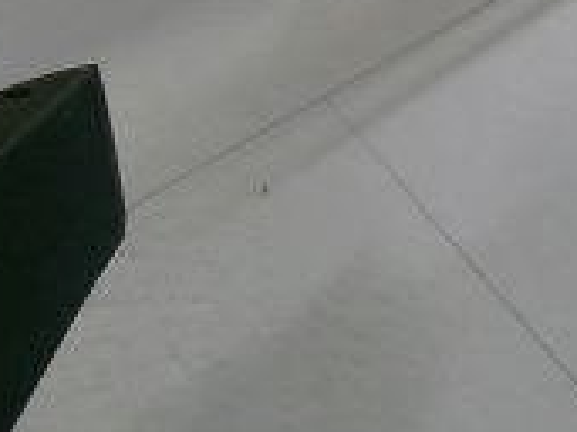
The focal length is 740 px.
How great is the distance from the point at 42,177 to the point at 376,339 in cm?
7.7

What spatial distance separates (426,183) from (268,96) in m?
0.041

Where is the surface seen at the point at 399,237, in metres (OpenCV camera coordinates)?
(0.023, 0.004, 0.147)

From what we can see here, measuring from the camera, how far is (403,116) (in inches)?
6.33

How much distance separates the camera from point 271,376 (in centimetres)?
13.6

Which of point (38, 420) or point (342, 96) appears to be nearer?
point (38, 420)

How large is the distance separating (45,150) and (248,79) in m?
0.093

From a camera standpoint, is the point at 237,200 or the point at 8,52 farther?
the point at 8,52

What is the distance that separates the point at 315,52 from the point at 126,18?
0.046m

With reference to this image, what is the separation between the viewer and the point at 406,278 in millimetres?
143

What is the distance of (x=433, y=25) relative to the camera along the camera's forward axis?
0.172 m

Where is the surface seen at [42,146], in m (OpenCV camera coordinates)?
(-0.025, -0.007, 0.079)

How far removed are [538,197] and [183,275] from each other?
0.074m

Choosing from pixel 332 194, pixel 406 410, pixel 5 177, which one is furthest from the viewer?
pixel 332 194

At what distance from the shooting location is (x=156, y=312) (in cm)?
14.4

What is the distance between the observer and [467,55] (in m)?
0.167

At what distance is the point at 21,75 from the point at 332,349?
9.4cm

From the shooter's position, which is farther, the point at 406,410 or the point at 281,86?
the point at 281,86

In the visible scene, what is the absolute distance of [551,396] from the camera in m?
0.130

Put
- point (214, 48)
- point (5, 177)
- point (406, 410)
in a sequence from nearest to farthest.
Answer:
point (5, 177)
point (406, 410)
point (214, 48)

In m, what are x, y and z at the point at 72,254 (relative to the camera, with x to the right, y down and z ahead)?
(-0.023, 0.004, 0.084)

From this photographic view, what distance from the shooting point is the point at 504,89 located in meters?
0.162

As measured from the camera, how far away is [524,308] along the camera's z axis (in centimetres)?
13.8
